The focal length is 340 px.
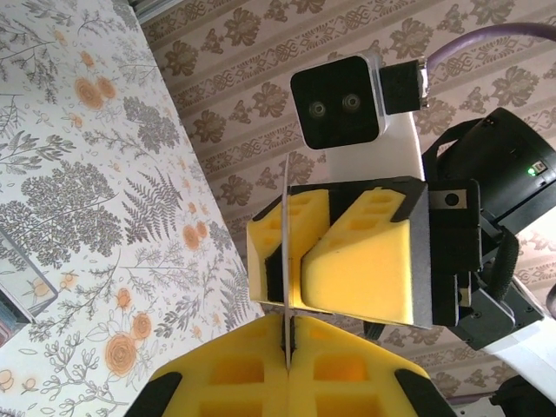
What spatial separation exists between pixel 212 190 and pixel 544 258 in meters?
0.641

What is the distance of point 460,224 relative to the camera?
15.7 cm

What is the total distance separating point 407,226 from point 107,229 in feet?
1.157

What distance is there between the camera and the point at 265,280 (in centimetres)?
10.5

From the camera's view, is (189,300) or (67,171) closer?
(67,171)

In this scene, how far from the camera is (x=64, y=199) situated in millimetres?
332

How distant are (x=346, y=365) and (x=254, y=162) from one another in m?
0.631

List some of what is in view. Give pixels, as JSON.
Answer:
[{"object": "card", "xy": [285, 200]}]

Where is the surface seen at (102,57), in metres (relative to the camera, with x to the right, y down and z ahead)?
(-0.245, -0.209, 0.462)

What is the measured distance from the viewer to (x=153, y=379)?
2.41 inches

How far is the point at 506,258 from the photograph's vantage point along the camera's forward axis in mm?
223

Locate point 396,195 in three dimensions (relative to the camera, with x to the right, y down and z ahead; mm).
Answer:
(45, -5, 131)

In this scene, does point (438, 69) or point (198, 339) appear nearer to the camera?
point (198, 339)

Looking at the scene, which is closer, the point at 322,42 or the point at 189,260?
the point at 189,260

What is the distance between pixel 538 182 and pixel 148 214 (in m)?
0.414

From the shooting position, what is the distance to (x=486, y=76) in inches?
21.45

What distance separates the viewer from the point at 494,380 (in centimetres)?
66.1

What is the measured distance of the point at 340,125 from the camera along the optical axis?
0.169 metres
